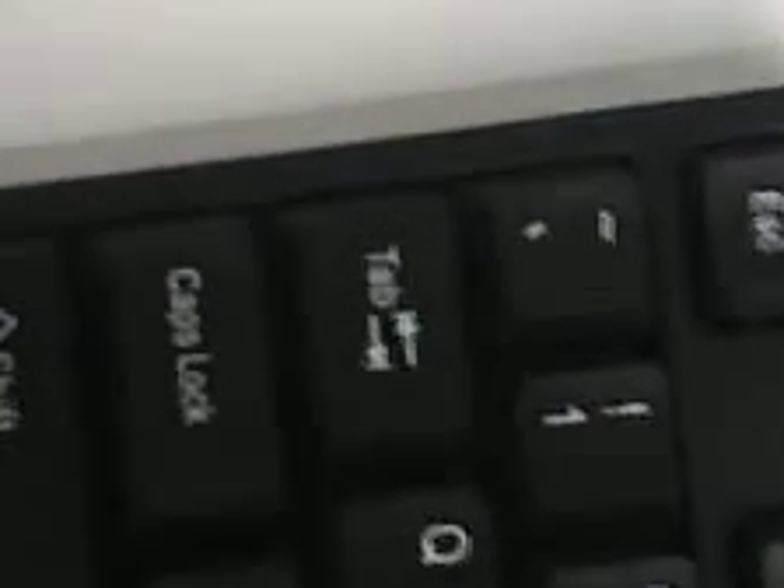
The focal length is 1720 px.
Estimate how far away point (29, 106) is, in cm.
18.9
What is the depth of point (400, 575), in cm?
16.6
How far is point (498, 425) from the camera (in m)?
0.168
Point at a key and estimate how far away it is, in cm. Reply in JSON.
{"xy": [187, 278], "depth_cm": 17.0}
